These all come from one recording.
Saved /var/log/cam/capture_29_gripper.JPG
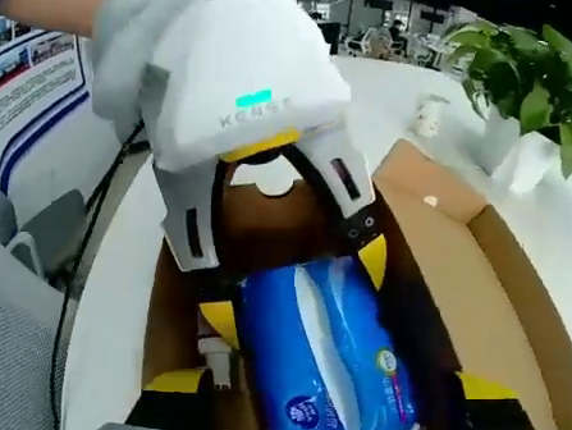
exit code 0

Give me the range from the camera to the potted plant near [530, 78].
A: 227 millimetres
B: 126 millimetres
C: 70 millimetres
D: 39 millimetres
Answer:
A
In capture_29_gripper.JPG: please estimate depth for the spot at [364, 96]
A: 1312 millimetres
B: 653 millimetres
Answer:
B
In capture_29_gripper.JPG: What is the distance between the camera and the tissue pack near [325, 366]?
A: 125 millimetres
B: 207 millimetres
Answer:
A
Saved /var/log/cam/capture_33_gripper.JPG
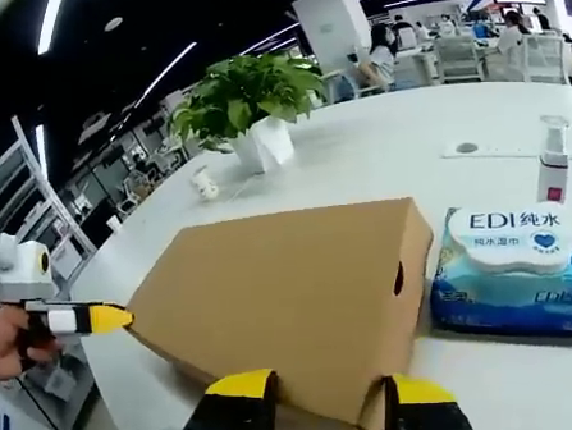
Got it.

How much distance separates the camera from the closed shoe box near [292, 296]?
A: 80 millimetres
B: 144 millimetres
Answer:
B
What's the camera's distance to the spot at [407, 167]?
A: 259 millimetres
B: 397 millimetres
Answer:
B
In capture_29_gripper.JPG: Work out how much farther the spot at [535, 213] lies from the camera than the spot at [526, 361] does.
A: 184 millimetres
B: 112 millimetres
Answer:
A
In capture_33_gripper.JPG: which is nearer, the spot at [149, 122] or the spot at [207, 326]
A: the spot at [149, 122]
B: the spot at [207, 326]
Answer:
B
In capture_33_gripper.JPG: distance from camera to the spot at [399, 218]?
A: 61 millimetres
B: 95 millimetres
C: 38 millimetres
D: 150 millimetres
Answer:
D
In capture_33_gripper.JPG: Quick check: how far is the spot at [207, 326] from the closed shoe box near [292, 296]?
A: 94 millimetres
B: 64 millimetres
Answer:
B
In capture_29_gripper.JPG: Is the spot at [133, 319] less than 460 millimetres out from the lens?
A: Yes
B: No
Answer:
A
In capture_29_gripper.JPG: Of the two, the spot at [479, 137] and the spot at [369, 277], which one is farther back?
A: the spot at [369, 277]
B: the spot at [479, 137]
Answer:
B
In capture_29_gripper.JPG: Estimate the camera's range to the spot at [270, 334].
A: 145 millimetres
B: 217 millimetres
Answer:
A
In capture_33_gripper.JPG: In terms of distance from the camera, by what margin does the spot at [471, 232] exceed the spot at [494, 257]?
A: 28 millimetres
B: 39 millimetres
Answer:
A
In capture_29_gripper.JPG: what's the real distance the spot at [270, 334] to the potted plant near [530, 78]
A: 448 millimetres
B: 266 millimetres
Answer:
A
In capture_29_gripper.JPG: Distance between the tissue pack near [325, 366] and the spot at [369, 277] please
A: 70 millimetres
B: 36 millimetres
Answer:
A
